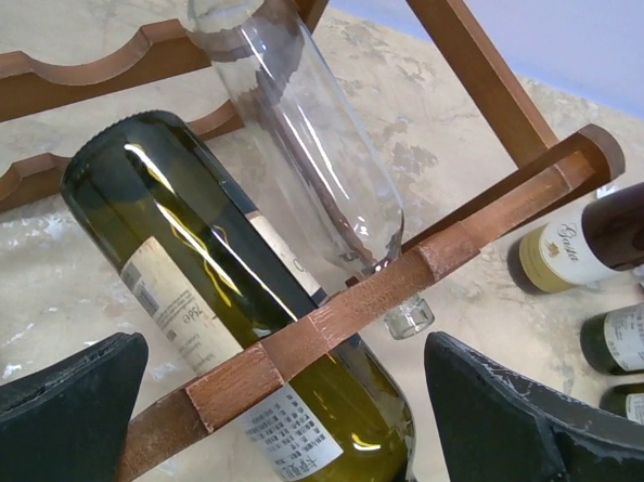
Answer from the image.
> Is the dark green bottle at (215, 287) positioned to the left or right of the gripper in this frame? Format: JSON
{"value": "left"}
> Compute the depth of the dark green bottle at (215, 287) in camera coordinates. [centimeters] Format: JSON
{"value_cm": 19.6}
